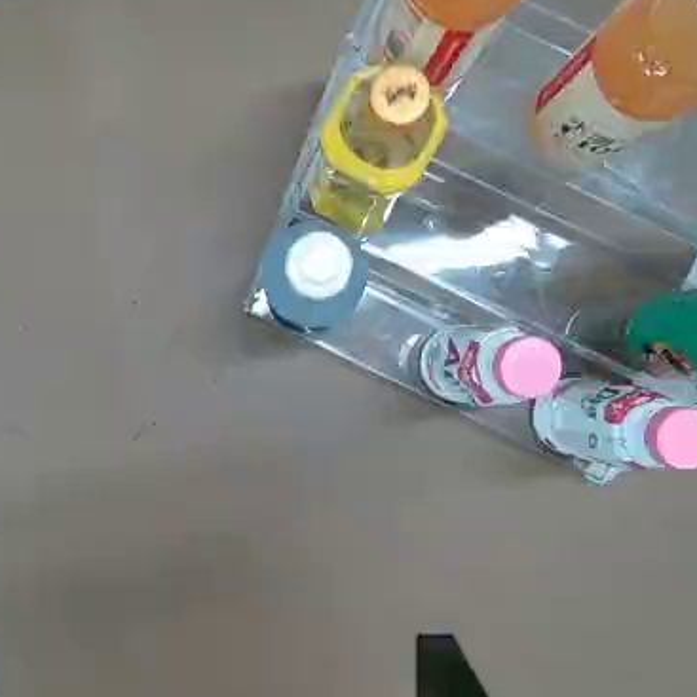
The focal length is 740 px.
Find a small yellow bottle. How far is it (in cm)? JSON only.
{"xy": [384, 131], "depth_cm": 35.8}
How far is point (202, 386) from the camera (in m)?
0.666
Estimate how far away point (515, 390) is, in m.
0.457
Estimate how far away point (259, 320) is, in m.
0.662
